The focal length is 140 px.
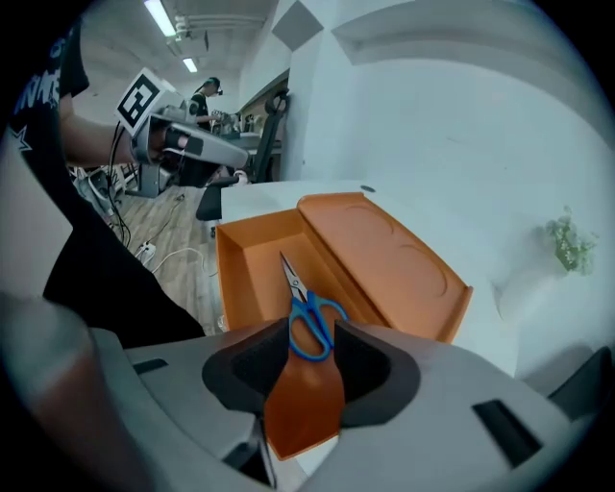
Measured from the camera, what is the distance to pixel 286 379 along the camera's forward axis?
118mm

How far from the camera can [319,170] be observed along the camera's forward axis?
0.862 meters

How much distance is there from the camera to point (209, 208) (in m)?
0.909

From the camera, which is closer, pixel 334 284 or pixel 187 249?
pixel 334 284

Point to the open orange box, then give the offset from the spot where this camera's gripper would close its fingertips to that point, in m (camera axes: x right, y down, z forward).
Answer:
(244, 269), offset (-0.088, -0.019, 0.096)

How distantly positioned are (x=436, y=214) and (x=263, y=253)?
593mm

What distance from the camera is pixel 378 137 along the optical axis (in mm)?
537

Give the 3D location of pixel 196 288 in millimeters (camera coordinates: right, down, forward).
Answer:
(-873, 327, 942)

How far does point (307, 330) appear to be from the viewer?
0.160 metres

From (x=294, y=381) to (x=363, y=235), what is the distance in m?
0.198

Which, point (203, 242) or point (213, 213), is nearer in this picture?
point (213, 213)

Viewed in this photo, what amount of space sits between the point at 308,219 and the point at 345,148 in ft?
2.505

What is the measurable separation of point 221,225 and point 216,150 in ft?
0.321

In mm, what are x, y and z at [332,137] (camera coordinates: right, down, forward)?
(136, -641, 732)

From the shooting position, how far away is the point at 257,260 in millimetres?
218

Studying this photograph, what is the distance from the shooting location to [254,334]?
72 mm

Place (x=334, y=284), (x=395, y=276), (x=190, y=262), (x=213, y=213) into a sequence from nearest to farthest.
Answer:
(x=395, y=276)
(x=334, y=284)
(x=213, y=213)
(x=190, y=262)

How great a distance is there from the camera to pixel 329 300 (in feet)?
0.613
